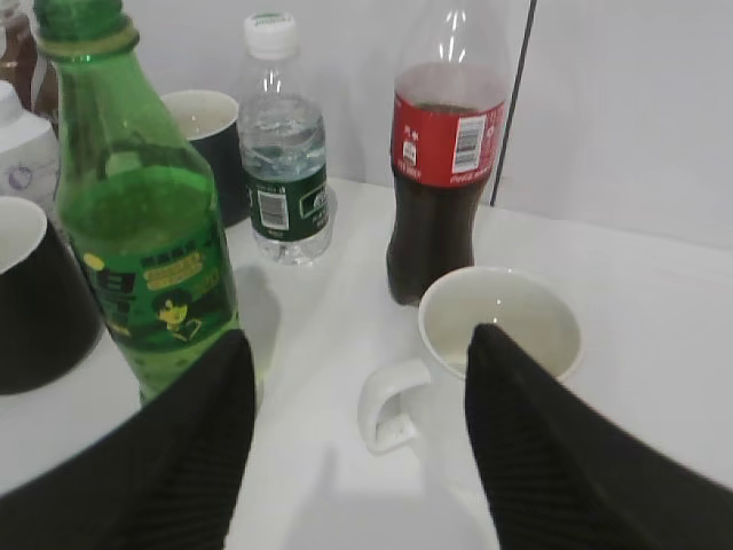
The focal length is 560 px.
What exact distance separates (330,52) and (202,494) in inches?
15.35

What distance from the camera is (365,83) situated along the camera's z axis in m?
0.43

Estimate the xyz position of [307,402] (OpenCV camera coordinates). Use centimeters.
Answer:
(-3.5, 8.4, 31.9)

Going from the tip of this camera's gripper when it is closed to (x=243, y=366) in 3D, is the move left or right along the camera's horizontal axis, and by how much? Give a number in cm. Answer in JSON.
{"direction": "left", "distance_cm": 2.3}

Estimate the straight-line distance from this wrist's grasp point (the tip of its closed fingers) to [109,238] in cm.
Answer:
13.0

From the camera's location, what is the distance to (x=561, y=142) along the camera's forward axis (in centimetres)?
41.1

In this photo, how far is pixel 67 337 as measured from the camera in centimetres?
32.9

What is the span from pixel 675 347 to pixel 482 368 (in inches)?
11.60

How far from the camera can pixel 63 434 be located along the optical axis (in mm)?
305

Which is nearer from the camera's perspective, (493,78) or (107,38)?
(107,38)

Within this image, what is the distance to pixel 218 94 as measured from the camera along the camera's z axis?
1.475 feet

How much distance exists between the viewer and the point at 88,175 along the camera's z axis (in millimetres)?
200

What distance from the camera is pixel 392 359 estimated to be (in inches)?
13.57

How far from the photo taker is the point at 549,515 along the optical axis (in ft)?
0.25

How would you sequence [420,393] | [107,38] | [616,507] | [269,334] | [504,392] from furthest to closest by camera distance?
[269,334] → [420,393] → [107,38] → [504,392] → [616,507]

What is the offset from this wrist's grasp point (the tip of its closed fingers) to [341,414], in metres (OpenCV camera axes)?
(-0.014, 0.064, 0.193)

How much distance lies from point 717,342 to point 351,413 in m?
0.23

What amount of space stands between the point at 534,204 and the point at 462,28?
20.3cm

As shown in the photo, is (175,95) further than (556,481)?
Yes

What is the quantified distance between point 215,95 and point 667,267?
1.194ft

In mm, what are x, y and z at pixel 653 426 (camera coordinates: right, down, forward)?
(154, 94, 307)

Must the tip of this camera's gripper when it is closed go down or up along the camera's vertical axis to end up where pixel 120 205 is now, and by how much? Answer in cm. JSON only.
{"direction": "up", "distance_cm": 4.3}

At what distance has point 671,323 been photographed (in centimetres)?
36.3

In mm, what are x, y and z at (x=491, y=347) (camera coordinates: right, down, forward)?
(23, 18, 106)

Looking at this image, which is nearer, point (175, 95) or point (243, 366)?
point (243, 366)

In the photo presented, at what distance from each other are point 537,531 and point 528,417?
0.01 metres

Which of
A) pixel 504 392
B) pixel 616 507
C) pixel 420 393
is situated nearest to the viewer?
pixel 616 507
